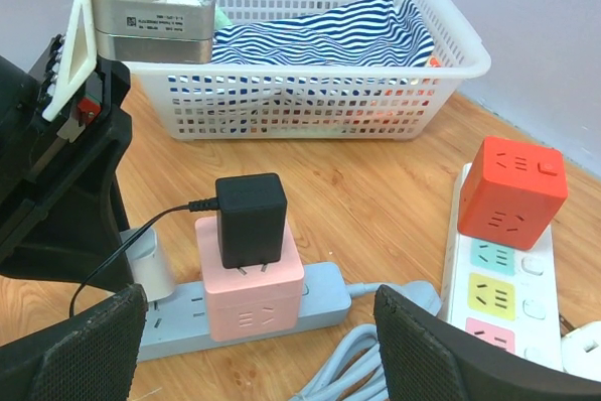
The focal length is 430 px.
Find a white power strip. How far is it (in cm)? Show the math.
Location: (500, 297)
Edge pixels: (446, 258), (554, 272)
Size in pixels = sqrt((554 - 446)**2 + (272 - 258)**2) = 109 px
Real size ~ 8.2 cm
Depth = focal length * real size / size in pixels = 430 * 8.2 / 109 = 32.3 cm
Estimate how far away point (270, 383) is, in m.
0.30
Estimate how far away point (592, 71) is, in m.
0.45
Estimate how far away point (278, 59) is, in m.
0.48
